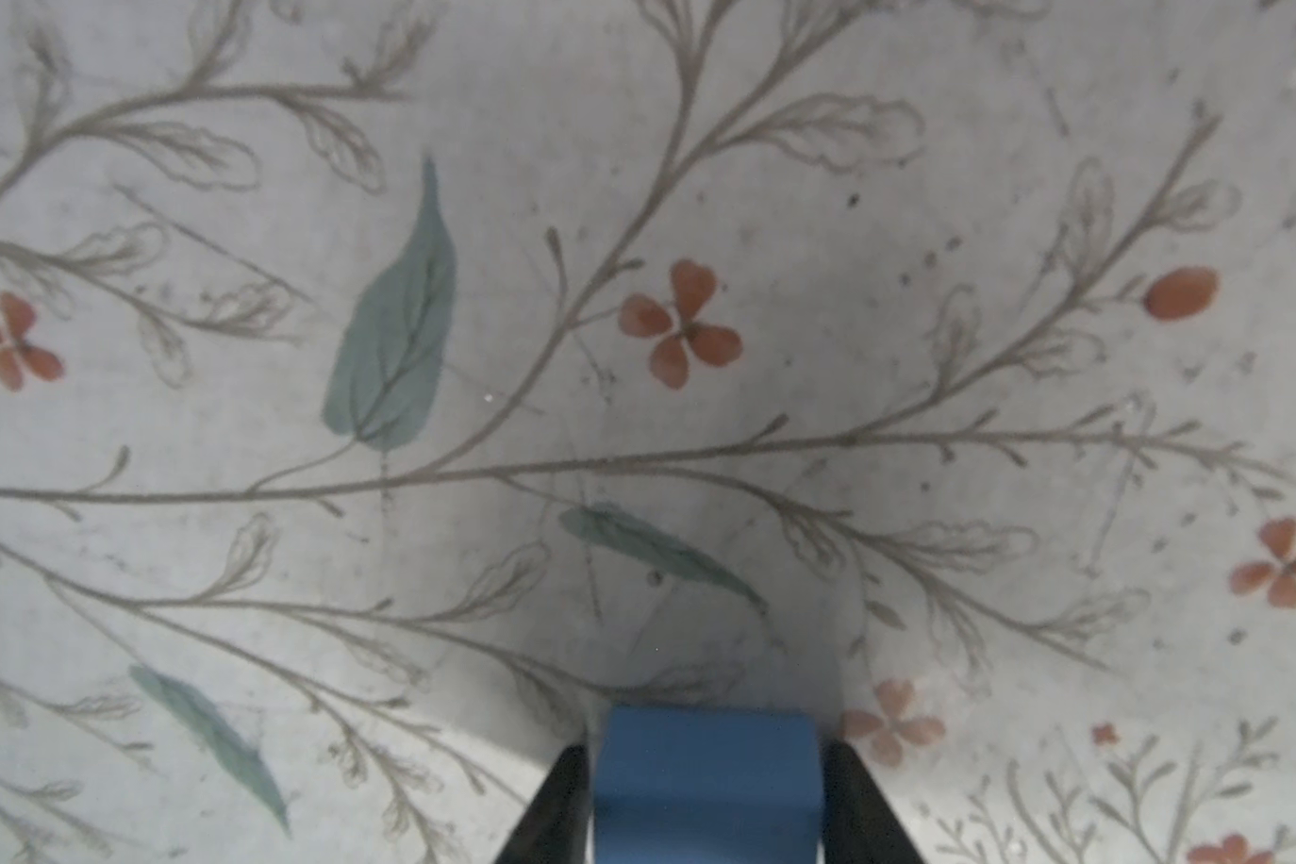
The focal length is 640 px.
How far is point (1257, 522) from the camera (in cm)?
8.2
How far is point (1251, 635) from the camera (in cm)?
8.7
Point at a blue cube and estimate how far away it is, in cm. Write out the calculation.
Location: (705, 780)
Edge pixels: (594, 831), (819, 842)
Apparent size = √((819 - 594)² + (842 - 831)²) = 225 px
Physical size ≈ 2.8 cm
Depth = focal length × physical size / apparent size = 640 × 2.8 / 225 = 8.0 cm
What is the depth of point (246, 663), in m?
0.096
